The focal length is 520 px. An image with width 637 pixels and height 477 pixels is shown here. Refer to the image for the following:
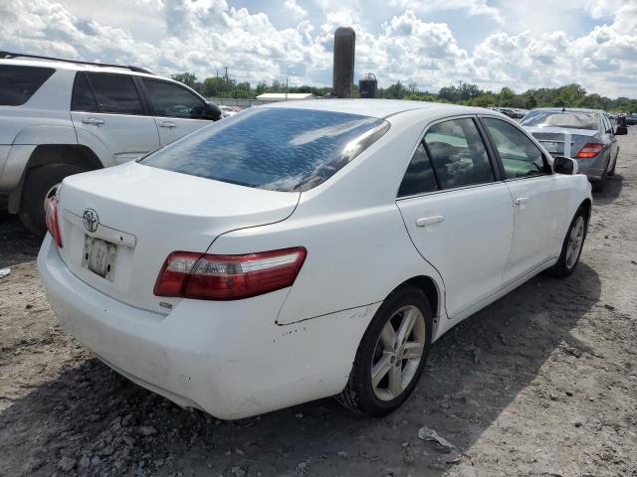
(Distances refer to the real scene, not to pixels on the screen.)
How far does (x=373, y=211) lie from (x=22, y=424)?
198cm

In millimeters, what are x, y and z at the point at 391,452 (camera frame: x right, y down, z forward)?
(348, 1020, 2477)

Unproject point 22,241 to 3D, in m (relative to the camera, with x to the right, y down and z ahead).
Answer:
(-3.11, 0.04, 5.47)

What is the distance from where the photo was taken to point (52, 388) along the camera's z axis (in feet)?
9.31

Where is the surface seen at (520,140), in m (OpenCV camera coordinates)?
(1.54, -0.75, 3.98)

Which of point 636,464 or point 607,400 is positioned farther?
point 607,400

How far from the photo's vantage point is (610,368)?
3359 mm

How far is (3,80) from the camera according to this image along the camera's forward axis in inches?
197

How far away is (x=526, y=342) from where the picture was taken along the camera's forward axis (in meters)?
3.68

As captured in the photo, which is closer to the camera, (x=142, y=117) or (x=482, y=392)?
(x=482, y=392)

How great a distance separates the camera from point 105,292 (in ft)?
7.45

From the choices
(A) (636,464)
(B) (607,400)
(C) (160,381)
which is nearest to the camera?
(C) (160,381)

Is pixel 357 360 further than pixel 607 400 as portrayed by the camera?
No

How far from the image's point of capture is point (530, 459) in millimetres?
2482

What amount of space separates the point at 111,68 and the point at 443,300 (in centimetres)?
507

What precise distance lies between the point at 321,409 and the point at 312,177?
1.26 metres

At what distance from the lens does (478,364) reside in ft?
11.0

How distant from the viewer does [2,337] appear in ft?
11.0

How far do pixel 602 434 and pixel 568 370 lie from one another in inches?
26.3

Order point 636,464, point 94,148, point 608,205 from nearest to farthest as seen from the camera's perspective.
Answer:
point 636,464 → point 94,148 → point 608,205

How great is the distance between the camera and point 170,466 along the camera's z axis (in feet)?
7.55

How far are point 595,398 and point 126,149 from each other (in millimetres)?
5088

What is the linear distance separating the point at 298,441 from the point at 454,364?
1.28 metres
